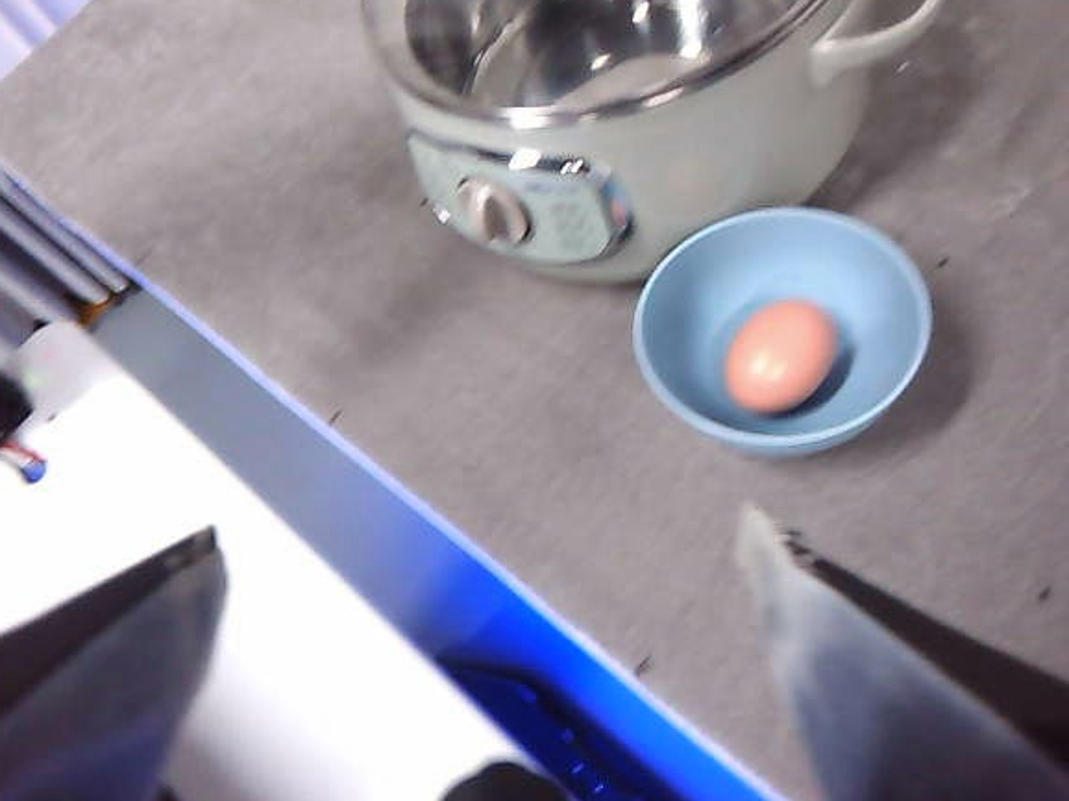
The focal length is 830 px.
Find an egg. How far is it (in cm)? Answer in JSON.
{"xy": [783, 354], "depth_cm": 37.0}
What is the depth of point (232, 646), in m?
0.431
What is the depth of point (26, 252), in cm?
154.5
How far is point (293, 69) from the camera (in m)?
0.633
